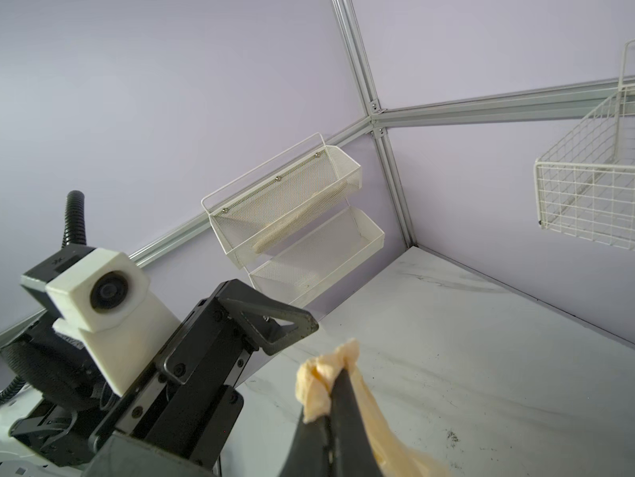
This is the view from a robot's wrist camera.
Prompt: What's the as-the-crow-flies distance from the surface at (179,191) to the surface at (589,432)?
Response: 31.7 inches

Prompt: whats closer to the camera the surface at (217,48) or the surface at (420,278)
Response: the surface at (217,48)

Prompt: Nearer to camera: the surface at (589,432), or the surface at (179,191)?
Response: the surface at (589,432)

